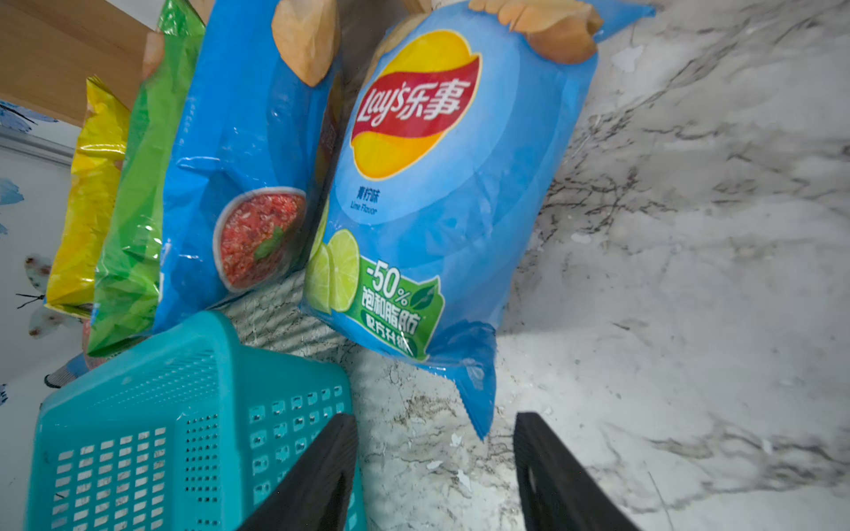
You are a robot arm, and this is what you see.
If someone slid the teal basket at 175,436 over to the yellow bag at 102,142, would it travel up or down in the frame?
up
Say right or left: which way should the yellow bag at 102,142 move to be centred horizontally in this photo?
right
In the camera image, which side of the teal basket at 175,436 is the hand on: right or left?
right
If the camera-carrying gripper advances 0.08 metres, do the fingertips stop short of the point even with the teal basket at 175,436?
Yes
